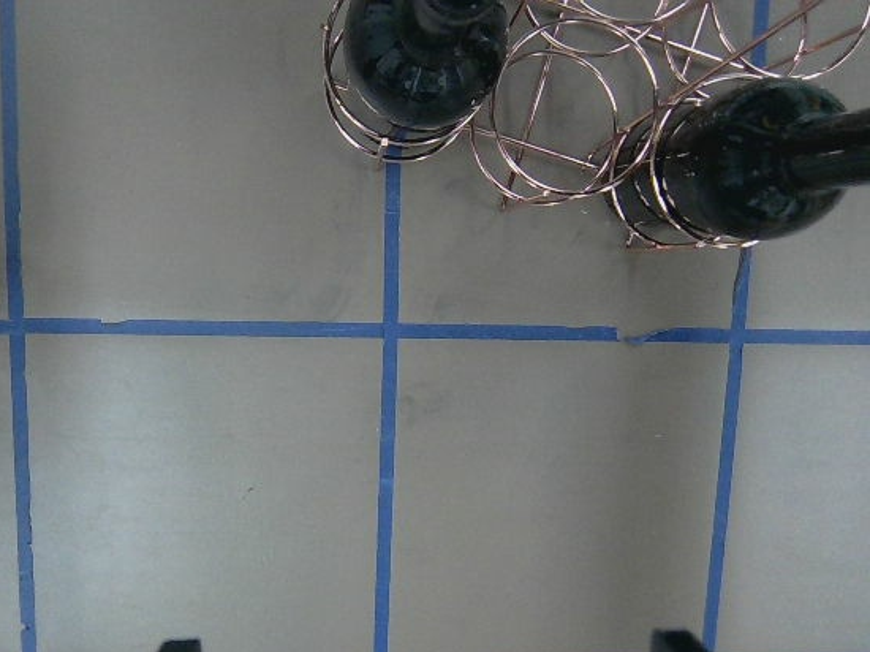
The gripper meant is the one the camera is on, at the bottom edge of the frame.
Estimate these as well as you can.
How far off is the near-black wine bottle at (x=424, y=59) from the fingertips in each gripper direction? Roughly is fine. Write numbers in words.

One centimetre to the right; seventeen centimetres up; fifteen centimetres forward

